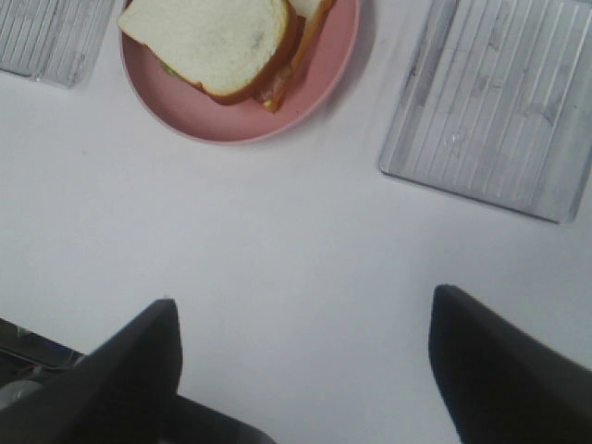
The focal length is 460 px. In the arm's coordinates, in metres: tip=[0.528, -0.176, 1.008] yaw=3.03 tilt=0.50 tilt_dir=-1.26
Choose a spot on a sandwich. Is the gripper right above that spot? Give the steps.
Sandwich: at (216, 38)
Where the gripper would land: (357, 272)
Gap right in the image ≈ -0.102 m
Gap up in the image ≈ 0.178 m
Image right, in the arm's axes = (cos(yaw), sin(yaw)) = (cos(3.03), sin(3.03)) = (-0.994, 0.111)
Image up, in the arm's axes = (-sin(yaw), cos(yaw)) = (-0.111, -0.994)
Move = gap right * image right + gap up * image up = -0.102 * (-0.994, 0.111) + 0.178 * (-0.111, -0.994) = (0.082, -0.188) m
Goal = tip + move = (0.528, -0.176) + (0.082, -0.188) = (0.610, -0.364) m
Length of the move = sqrt(0.082^2 + (-0.188)^2) = 0.205 m
Lined up (within 0.02 m)? 0.205 >= 0.02, so no
